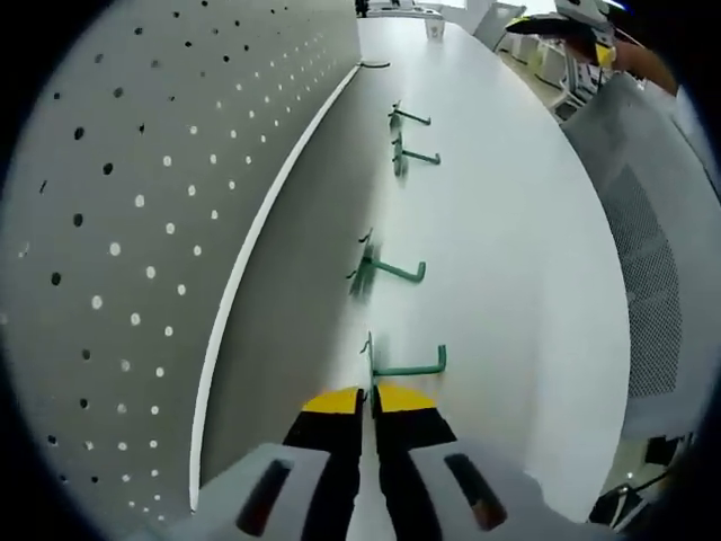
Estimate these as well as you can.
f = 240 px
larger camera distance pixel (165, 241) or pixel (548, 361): pixel (548, 361)
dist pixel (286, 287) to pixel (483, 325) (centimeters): 13.4
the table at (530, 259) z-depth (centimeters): 15.0
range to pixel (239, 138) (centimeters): 12.9
